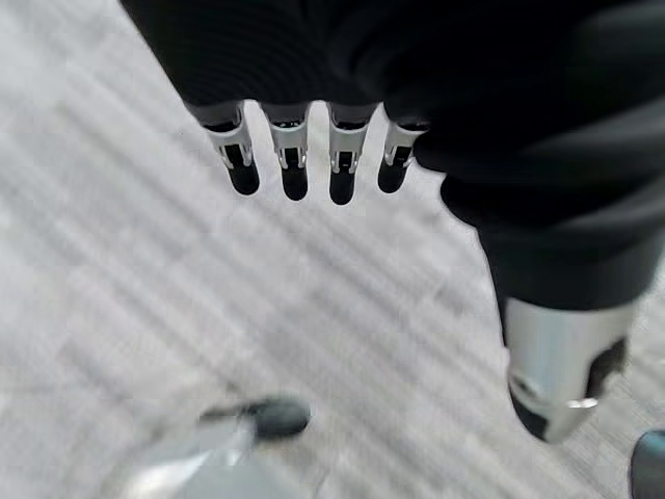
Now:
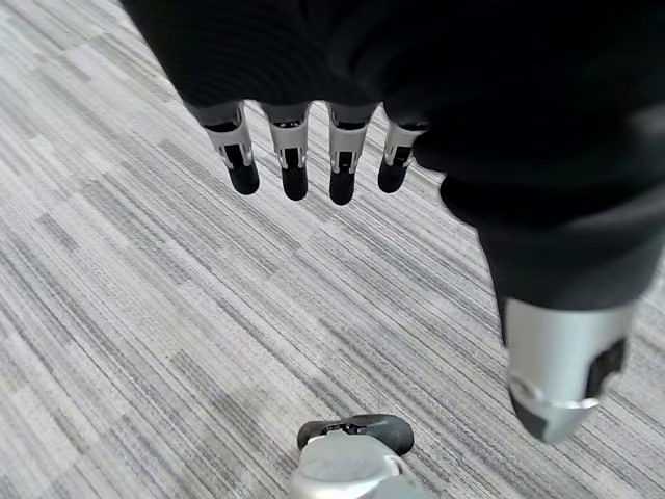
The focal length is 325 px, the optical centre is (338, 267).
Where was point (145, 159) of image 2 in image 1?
[35, 126]
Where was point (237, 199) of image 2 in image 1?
[144, 176]
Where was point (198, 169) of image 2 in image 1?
[98, 141]
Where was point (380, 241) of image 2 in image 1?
[293, 227]
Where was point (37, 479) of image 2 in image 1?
out of view
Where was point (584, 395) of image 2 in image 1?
on the gripper
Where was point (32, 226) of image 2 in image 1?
out of view
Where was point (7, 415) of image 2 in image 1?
out of view
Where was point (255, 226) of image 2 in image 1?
[161, 205]
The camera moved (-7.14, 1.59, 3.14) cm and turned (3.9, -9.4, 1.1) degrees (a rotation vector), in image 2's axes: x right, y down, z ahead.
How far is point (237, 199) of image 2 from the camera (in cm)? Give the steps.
Same point in image 1: (144, 176)
Lens distortion: small
Without the rotation = (144, 176) rotated by (-3.9, 9.4, -1.1) degrees = (211, 208)
Disparity in x = 211 - 237 = -26 px
Pixels from centre = 211 - 338 = -127 px
Depth = (focal length * move right - pixels from centre * move ahead) / disparity = (325 * (-7.14) - (-127) * 3.14) / (-26) = (-2320.5 - (-398.78)) / (-26) = -1921.72 / (-26) = 73.9 cm
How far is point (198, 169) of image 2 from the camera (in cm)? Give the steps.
Same point in image 1: (98, 141)
Lens distortion: small
Without the rotation = (98, 141) rotated by (-3.9, 9.4, -1.1) degrees = (174, 180)
Disparity in x = 174 - 198 = -24 px
Pixels from centre = 174 - 338 = -164 px
Depth = (focal length * move right - pixels from centre * move ahead) / disparity = (325 * (-7.14) - (-164) * 3.14) / (-24) = (-2320.5 - (-514.96)) / (-24) = -1805.54 / (-24) = 75.2 cm
